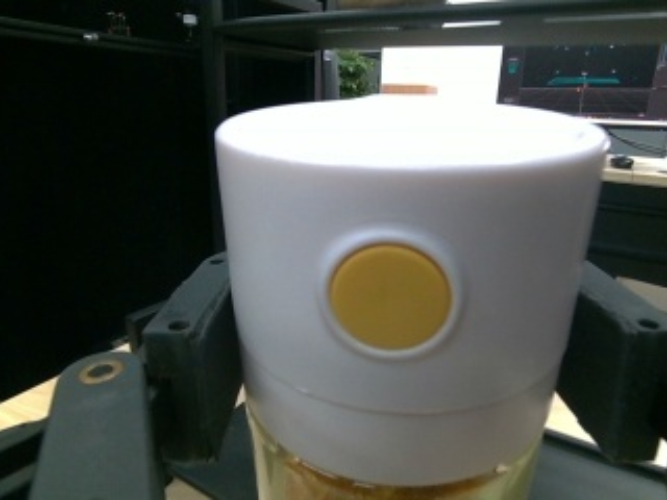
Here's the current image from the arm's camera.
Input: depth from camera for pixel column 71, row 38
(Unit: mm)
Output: 1138 millimeters.
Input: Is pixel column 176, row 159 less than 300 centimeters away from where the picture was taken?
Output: yes
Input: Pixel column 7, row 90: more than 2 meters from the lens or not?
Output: no
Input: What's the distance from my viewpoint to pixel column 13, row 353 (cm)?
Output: Pixel column 13, row 353 sits about 120.9 centimeters away.
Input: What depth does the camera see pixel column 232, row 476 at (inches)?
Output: That's 13.0 inches.
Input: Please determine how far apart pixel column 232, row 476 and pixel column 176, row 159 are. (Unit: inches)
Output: It's about 53.0 inches.
